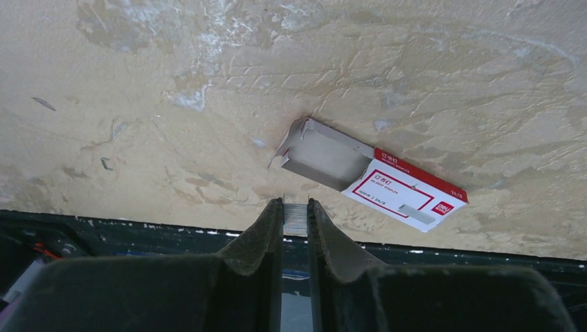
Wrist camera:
measured distance point column 241, row 111 to point column 412, row 120 (inches): 3.8
farther from lens, point column 457, row 86 or point column 42, row 70: point column 42, row 70
distance camera to point column 241, row 111 (inches): 6.9
more distant: point column 412, row 183 or point column 20, row 155: point column 20, row 155
depth reading for point column 412, row 120 (inches): 6.3
camera range to point column 366, row 189 (inches): 7.4
point column 20, row 155 → point column 412, row 183 length (inches): 12.5
true distance point column 457, row 86 to point column 366, row 189 (inches): 3.0
